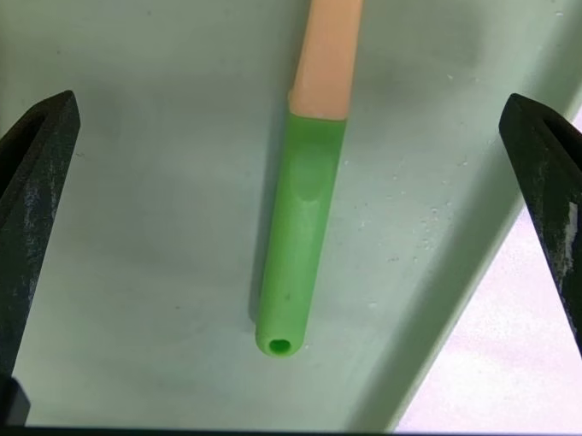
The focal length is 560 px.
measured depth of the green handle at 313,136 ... 133 mm
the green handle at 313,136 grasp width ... 14 mm
